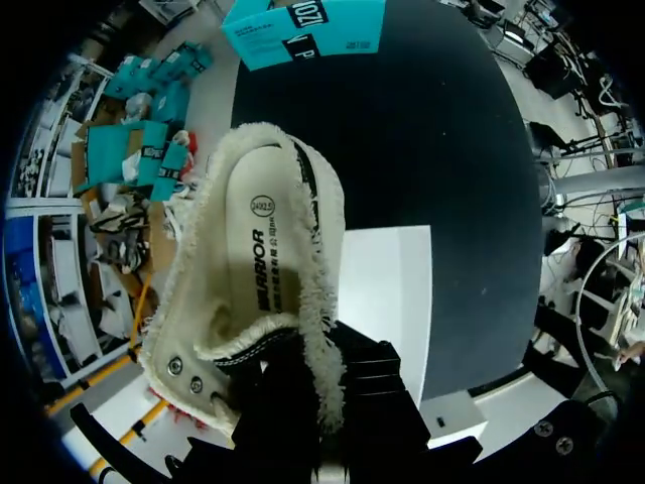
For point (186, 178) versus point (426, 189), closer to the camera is point (426, 189).
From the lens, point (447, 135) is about 31.5 centimeters away.
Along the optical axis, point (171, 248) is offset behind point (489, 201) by 84.7 centimeters.
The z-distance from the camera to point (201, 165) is 110.7 centimeters.
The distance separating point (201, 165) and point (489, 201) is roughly 143.6 centimeters.
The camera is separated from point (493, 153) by 30.8 centimeters.
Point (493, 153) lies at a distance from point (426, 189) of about 19.3 centimeters.
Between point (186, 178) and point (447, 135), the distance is 134.8 centimeters.
